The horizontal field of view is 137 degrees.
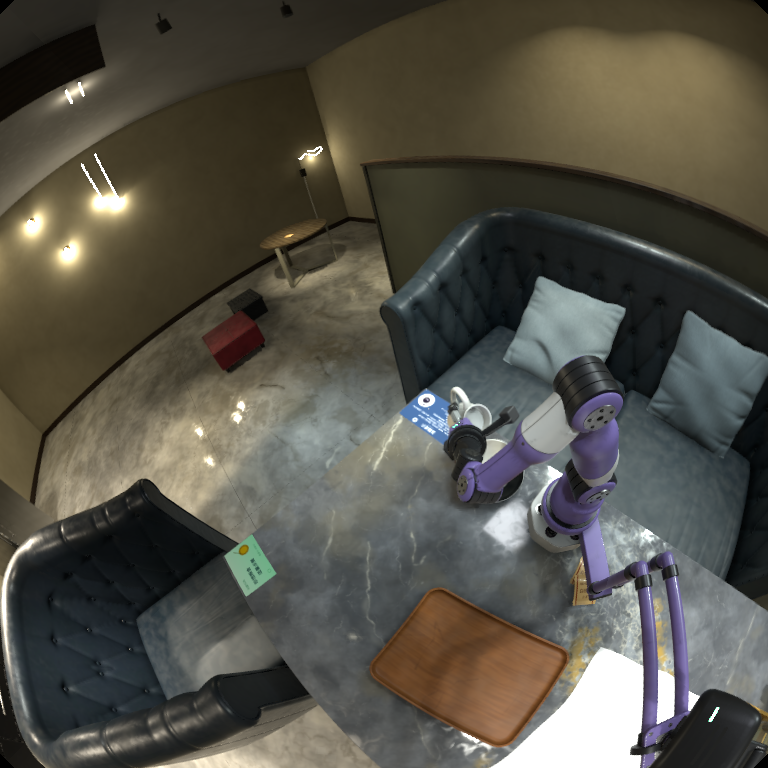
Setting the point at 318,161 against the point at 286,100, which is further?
the point at 318,161

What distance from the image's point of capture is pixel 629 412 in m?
1.01

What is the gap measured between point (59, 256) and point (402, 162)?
395.8 cm

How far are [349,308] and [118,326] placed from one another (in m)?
3.15

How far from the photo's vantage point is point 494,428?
52.4cm

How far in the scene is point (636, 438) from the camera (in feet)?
3.04

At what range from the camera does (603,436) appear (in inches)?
11.81

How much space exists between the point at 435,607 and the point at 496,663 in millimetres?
169

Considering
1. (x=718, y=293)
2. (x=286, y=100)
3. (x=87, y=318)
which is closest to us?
(x=718, y=293)

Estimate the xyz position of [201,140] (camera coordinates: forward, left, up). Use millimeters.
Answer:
(2721, 2265, 3023)

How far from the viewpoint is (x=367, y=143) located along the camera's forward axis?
3347mm

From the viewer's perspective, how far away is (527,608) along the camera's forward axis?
46.5cm

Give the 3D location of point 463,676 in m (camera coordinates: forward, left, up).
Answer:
(0.397, -0.143, -0.528)

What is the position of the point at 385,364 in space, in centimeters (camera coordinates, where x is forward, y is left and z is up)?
(214.0, -1.0, 13.0)

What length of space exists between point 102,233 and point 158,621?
4029mm

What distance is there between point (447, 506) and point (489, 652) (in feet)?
1.09

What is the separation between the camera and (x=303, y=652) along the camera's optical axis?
479mm

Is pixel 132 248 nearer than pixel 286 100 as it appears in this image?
Yes

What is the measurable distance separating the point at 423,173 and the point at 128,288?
370.3 cm

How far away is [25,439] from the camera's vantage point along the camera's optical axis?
2212 mm

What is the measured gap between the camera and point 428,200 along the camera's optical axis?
179.7cm

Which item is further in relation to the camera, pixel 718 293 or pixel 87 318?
pixel 87 318

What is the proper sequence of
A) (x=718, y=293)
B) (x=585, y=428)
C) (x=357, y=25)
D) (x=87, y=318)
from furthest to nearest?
1. (x=87, y=318)
2. (x=357, y=25)
3. (x=718, y=293)
4. (x=585, y=428)
